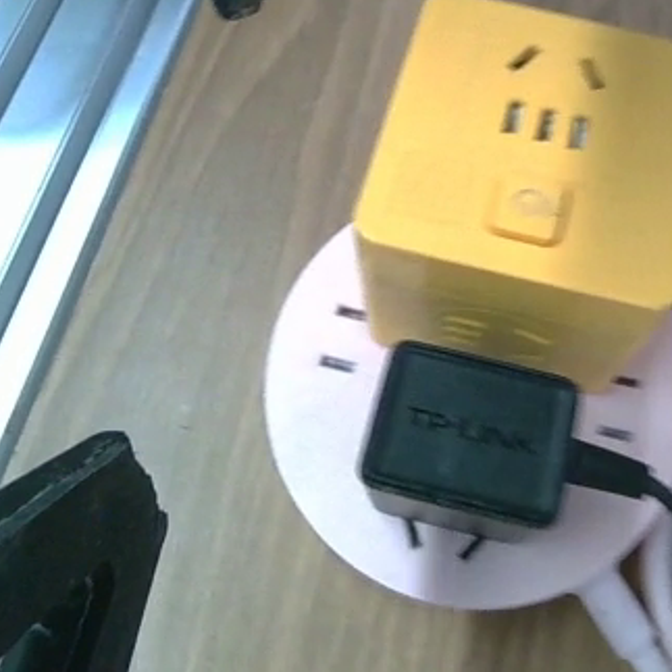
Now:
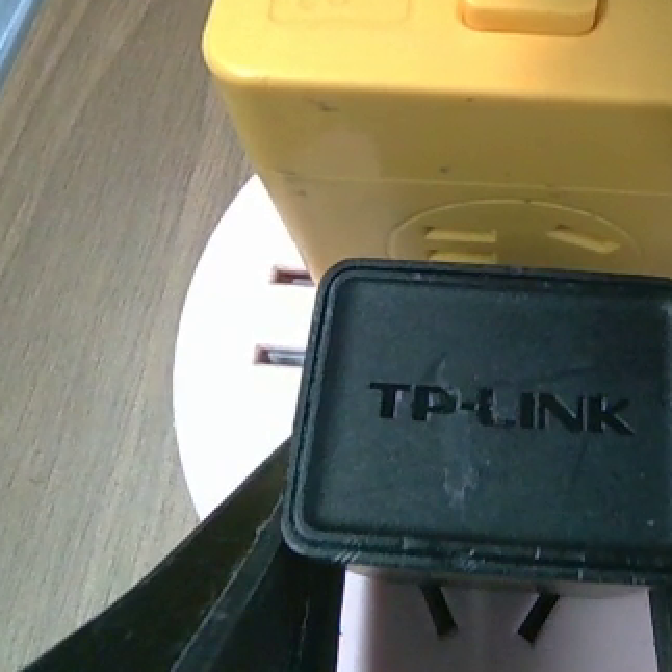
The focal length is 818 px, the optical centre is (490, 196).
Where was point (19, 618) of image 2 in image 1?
[178, 518]
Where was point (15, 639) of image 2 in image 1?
[177, 531]
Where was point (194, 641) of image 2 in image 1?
on the gripper
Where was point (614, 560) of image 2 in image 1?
on the gripper
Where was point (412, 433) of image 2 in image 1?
moved
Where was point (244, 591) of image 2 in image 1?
on the gripper
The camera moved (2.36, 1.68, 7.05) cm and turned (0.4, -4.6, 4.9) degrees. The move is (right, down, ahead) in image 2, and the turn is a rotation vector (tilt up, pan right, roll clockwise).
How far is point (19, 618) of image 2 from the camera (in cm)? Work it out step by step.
In image 1: (178, 518)
Lens distortion: small
With the camera's turn undone = (178, 518) rotated by (-0.4, 4.6, -4.9) degrees = (278, 539)
Shift in x = 278 - 19 = 259 px
Pixels from centre = 278 - 490 = -212 px
Depth = (focal length · move right - pixels from centre · move ahead) / shift = (818 · 2.36 - (-212) · 7.05) / 259 = (1930.48 - (-1494.6)) / 259 = 3425.08 / 259 = 13.2 cm
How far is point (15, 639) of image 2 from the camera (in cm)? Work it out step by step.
In image 1: (177, 531)
Lens distortion: too large to triangulate
Depth by eye ≈ 12.9 cm
